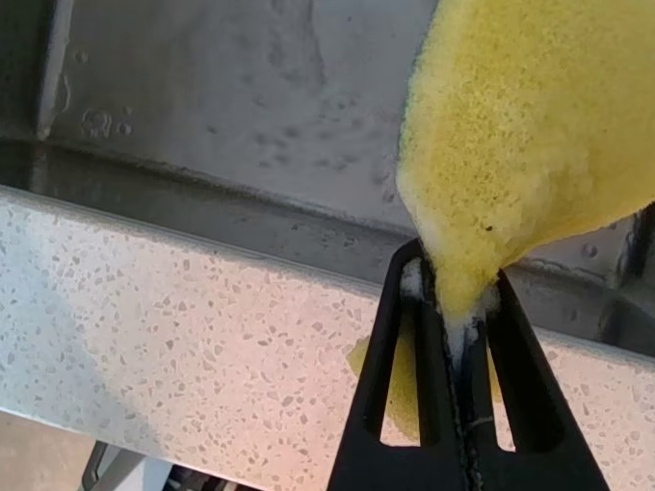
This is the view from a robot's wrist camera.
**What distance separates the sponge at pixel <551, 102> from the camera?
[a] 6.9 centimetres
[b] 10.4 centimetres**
b

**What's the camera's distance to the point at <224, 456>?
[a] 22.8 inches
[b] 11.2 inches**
b

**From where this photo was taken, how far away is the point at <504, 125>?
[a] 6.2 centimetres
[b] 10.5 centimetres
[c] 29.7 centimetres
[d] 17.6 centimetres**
b

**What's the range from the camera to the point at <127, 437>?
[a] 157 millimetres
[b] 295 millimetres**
b

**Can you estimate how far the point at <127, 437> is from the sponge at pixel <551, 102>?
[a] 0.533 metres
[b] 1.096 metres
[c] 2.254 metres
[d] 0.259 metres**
d

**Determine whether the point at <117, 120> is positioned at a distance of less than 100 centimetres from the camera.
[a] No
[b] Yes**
b

